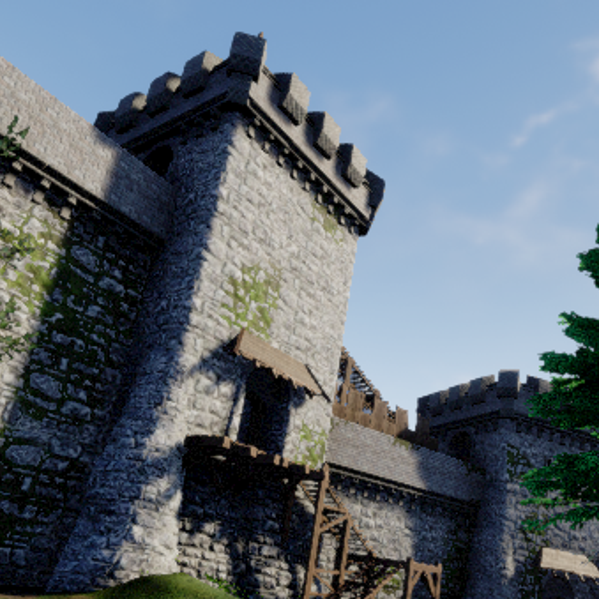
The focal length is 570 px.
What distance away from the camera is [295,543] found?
23.5m

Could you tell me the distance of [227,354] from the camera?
2267 cm

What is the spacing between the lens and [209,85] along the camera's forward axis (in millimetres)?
26807

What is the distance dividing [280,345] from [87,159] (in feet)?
33.9

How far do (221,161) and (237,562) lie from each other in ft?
53.4

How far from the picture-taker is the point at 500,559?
108 ft

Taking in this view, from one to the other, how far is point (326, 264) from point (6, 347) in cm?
1515

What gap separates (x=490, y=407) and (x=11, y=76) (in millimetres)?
32497

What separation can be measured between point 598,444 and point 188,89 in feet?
117

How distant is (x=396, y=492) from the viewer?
107ft

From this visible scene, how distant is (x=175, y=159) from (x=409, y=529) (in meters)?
24.0

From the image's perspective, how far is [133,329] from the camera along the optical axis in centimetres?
2307

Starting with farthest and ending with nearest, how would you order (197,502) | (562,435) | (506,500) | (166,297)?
1. (562,435)
2. (506,500)
3. (166,297)
4. (197,502)

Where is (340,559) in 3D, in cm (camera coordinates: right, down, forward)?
(178, 1139, 2334)

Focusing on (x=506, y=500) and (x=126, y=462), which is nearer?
(x=126, y=462)

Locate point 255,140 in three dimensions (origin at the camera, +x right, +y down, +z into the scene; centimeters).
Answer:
(-185, -674, 2614)

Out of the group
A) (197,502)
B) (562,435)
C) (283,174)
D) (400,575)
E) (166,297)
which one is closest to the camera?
(197,502)

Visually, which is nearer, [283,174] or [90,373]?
[90,373]

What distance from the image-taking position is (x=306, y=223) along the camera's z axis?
28190mm

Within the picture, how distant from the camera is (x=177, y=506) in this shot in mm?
19099

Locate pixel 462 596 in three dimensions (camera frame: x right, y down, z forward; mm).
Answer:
(10480, 19105, 33538)

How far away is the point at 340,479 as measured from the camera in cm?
2987

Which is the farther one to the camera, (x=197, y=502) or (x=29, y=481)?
(x=197, y=502)
